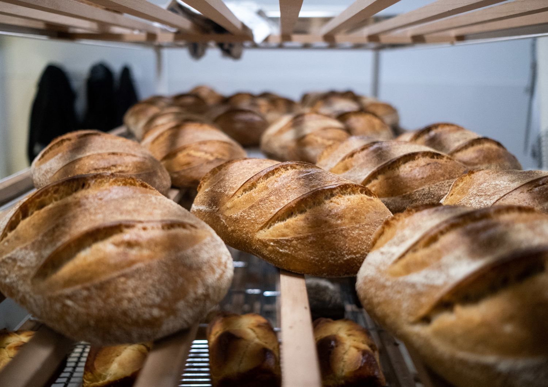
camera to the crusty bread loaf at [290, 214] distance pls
67.9 cm.

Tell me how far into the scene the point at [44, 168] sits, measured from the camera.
83.1 cm.

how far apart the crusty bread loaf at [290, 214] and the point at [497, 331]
28.2 cm.

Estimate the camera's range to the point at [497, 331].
49.3 cm.

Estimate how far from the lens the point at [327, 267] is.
65.7 cm.

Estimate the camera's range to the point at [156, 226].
59.4 cm.

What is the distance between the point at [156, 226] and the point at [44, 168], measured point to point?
33.6 cm.

